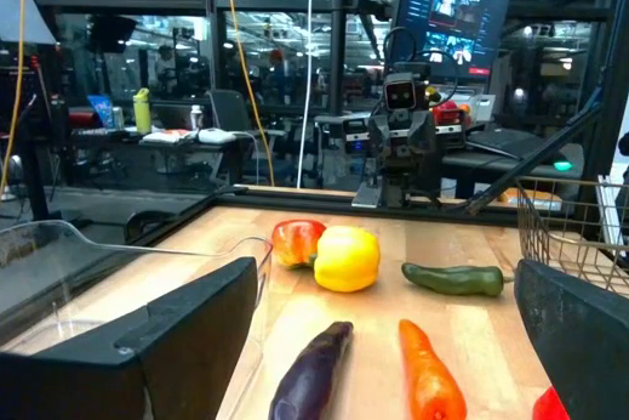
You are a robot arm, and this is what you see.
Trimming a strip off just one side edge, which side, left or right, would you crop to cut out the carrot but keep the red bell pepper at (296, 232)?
right

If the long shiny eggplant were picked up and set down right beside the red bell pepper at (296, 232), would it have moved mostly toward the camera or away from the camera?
away from the camera

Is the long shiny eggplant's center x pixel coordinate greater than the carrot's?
no

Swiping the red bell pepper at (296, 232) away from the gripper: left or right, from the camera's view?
left

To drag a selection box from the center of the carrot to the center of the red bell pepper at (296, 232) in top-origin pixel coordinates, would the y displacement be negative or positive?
negative

